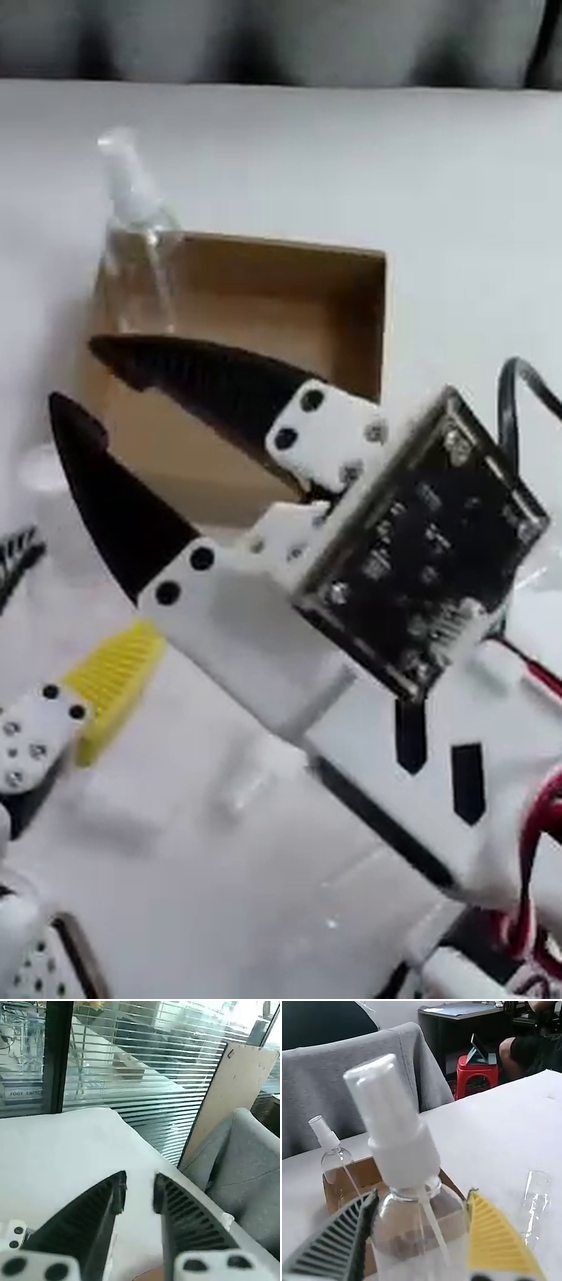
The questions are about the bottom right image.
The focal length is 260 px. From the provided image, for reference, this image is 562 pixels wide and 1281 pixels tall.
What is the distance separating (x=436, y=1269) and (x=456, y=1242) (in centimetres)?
1.8

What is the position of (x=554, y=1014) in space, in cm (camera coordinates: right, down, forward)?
(73.8, -70.8, 151.5)

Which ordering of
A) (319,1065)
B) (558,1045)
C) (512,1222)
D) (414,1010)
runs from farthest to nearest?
(414,1010) → (558,1045) → (319,1065) → (512,1222)

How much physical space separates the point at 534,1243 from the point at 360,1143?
0.35 m

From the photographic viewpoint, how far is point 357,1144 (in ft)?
1.72

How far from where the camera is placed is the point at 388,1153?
0.406 ft

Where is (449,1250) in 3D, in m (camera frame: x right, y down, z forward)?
(0.015, 0.058, 0.141)

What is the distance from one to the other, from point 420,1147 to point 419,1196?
0.03 metres

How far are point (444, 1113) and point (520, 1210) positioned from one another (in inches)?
11.63

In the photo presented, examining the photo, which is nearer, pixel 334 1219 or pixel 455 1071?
pixel 334 1219

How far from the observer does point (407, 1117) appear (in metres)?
0.12

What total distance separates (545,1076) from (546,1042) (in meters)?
0.75

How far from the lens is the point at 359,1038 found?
480 millimetres

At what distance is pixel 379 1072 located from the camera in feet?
0.37

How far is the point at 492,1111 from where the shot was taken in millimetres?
581

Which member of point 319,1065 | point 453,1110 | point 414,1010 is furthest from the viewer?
point 414,1010

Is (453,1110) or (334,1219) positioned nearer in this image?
(334,1219)

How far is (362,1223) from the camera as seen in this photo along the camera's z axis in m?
0.13

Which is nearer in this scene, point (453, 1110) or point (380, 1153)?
point (380, 1153)

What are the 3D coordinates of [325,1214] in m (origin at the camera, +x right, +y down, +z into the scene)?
(-0.141, 0.107, 0.378)

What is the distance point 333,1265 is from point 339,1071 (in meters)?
0.42

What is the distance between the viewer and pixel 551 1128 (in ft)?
1.66

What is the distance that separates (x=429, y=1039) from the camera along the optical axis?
195.5cm
